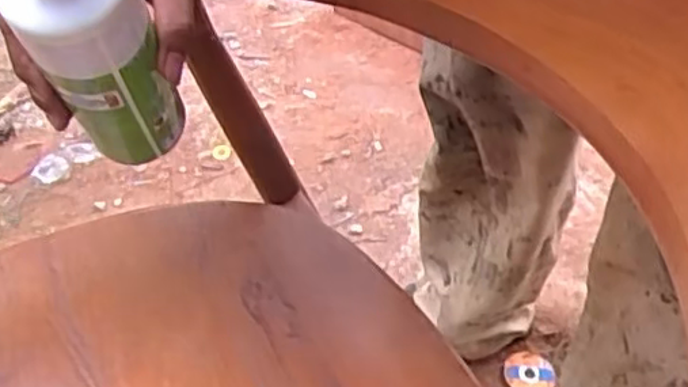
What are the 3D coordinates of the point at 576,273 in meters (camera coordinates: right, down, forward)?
(0.338, 0.116, 1.197)

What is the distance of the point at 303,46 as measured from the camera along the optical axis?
1778 mm

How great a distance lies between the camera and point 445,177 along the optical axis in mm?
830

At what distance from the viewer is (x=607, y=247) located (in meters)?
0.650

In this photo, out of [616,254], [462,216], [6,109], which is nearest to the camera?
[616,254]

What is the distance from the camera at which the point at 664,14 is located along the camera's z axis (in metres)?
0.340

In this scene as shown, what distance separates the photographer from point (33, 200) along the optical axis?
143.7cm

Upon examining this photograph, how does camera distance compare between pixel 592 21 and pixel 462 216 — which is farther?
pixel 462 216

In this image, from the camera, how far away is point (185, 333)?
57.6 cm

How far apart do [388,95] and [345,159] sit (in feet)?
0.723

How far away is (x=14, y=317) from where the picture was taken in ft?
1.898

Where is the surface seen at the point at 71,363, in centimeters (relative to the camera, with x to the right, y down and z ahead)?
(-19.2, 11.9, 55.4)

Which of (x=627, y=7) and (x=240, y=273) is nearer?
(x=627, y=7)

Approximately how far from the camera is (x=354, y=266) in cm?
62.8

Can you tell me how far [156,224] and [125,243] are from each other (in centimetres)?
3.1

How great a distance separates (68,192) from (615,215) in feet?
3.581

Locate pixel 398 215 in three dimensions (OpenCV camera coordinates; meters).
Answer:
(0.089, 0.035, 1.329)

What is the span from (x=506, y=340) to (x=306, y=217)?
0.526 metres

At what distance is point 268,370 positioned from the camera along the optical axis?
55.7 centimetres

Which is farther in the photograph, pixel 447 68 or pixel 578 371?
pixel 578 371

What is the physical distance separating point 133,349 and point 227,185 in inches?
34.32

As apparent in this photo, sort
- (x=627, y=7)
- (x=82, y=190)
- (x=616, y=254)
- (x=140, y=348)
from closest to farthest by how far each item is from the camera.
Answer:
(x=627, y=7) < (x=140, y=348) < (x=616, y=254) < (x=82, y=190)

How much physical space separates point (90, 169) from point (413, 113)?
63.4 cm
